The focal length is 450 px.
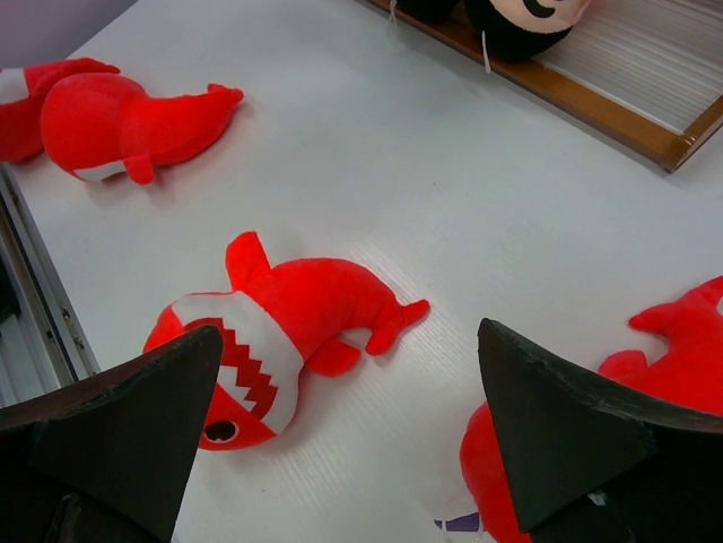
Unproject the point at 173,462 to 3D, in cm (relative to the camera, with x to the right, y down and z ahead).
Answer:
(-4.8, 4.7, 11.2)

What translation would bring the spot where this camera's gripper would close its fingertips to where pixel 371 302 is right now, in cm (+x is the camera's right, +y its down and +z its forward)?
(1.1, 0.2, 19.6)

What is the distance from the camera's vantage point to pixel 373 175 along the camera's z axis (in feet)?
1.415

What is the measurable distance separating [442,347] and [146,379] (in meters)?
0.278

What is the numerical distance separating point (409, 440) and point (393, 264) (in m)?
0.145

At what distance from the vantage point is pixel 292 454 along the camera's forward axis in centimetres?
35.1

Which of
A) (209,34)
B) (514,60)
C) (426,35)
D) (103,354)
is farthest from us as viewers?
(209,34)

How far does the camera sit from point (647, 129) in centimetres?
35.2

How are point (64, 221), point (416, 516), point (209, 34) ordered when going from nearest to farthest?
1. point (416, 516)
2. point (64, 221)
3. point (209, 34)

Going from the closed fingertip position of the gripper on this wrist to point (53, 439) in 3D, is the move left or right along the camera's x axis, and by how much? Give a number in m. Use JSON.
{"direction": "left", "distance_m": 0.044}

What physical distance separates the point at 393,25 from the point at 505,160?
227 mm

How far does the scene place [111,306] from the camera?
1.497 ft

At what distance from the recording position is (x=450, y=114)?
1.428ft

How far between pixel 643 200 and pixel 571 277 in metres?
0.088

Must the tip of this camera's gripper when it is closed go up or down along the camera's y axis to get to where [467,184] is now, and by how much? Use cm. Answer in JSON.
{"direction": "up", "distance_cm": 10.0}

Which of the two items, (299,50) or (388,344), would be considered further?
(299,50)

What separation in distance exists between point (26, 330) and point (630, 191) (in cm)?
60.4

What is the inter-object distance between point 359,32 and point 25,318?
49.0cm

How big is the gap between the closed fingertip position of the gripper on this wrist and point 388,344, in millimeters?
207

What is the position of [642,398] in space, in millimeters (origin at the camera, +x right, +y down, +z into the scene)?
(52, 23, 82)

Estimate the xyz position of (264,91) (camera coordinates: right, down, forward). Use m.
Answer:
(-0.115, -0.213, 0.516)

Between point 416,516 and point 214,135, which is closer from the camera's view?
point 416,516

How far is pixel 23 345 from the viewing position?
1.534ft

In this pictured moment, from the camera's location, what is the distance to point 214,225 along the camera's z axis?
46.0cm

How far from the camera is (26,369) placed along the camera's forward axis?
0.455m

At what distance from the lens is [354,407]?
35.2cm
